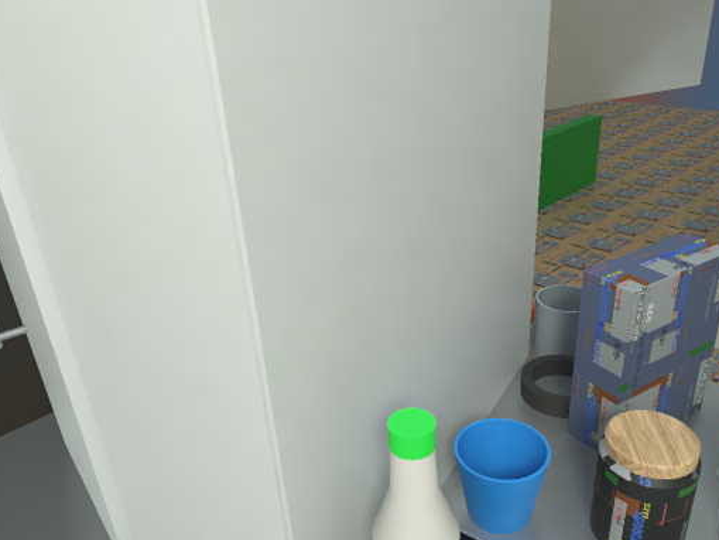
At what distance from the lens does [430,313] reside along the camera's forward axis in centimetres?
55.1

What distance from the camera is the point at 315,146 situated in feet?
1.211

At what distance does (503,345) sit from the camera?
0.757 metres

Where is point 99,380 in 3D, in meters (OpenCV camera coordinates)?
(-0.187, 0.080, 0.466)

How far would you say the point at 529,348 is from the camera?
2.887ft

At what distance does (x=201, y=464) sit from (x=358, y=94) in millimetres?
266

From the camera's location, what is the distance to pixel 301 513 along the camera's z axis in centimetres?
42.6

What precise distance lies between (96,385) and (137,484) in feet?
0.298

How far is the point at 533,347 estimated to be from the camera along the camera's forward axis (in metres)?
0.875

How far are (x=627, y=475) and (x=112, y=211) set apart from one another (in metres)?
0.443

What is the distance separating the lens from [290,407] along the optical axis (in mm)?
392

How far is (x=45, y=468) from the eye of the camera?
2.383 feet

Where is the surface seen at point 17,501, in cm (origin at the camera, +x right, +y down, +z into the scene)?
(-36.2, 24.5, 68.3)

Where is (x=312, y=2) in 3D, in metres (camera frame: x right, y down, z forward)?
(-0.024, -0.141, 0.345)

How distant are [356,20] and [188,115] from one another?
0.129 m

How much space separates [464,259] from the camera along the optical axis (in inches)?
23.51
